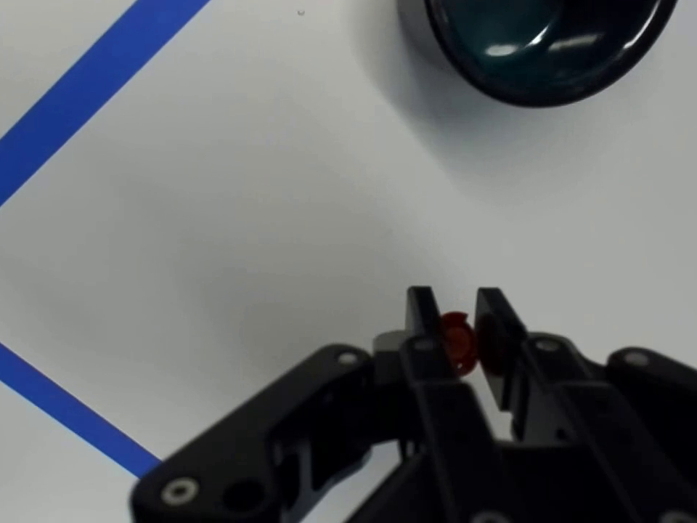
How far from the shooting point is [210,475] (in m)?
0.086

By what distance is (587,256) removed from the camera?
13.37 inches

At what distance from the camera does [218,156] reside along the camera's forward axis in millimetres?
306

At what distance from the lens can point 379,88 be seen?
0.297 meters

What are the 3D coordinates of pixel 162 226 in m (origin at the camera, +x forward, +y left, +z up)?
(0.319, 0.111, 0.021)

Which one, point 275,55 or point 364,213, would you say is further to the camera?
point 364,213

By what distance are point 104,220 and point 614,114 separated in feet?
1.000

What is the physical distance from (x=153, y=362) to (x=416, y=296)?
0.818ft

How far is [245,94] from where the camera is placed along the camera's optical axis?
29.4 centimetres

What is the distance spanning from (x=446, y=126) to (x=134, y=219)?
190 mm

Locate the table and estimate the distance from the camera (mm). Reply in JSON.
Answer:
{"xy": [321, 181], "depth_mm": 314}

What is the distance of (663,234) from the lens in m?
0.337

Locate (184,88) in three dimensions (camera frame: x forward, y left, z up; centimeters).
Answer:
(29.2, 9.0, 9.4)

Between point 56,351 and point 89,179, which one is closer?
point 89,179

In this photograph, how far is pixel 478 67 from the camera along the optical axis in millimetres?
210

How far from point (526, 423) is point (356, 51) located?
22.8 cm

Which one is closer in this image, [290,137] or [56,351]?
[290,137]

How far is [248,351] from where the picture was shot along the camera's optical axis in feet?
1.153
